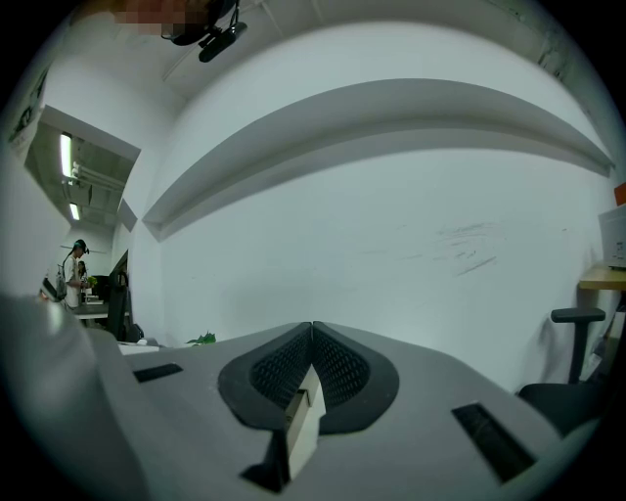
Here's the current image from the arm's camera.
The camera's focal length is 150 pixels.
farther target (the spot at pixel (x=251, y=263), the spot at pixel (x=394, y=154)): spot at pixel (x=251, y=263)
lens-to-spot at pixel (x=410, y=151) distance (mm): 348
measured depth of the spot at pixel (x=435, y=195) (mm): 320
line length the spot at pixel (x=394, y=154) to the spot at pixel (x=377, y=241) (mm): 277
